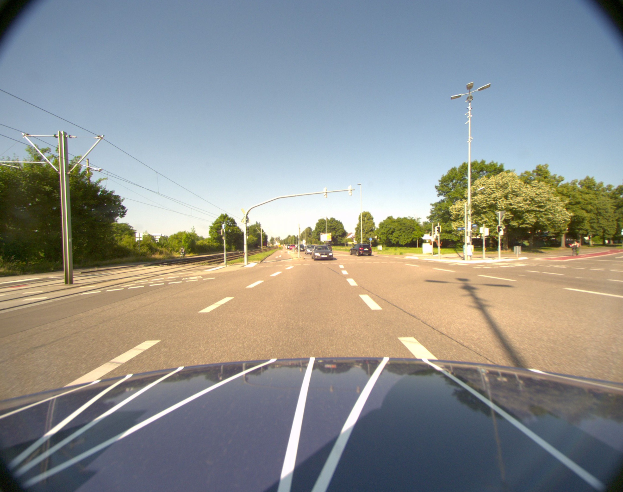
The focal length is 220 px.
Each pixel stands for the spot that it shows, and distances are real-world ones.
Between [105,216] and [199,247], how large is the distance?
80.7 feet

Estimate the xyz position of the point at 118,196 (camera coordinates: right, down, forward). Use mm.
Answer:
(-20245, -5460, 22847)

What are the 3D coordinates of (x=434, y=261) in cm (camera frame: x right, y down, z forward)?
(1080, 116, 1943)

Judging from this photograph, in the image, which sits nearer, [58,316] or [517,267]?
[58,316]

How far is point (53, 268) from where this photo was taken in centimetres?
1779

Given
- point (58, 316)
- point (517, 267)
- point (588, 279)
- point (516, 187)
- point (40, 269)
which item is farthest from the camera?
point (516, 187)

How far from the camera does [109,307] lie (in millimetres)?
6576

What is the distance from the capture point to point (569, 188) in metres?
40.2

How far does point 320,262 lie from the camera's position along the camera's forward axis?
1836 centimetres

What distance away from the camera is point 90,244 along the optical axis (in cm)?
2243

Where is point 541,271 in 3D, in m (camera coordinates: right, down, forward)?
(12.67, 1.28, 12.13)

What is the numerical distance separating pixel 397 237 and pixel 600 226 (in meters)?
39.7

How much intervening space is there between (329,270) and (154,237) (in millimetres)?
36401

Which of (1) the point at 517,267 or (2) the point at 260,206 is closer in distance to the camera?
(1) the point at 517,267

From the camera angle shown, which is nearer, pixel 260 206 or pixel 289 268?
pixel 289 268

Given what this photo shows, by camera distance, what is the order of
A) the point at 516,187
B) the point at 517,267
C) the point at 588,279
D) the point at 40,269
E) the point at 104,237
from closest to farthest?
1. the point at 588,279
2. the point at 517,267
3. the point at 40,269
4. the point at 104,237
5. the point at 516,187

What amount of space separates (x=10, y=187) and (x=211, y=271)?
15.9m

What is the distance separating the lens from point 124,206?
78.7 ft

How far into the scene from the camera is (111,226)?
2577 cm

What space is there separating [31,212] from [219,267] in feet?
50.2

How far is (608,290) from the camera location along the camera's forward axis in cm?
749

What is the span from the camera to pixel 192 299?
7.11 m

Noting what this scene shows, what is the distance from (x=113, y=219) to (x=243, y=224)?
55.7ft
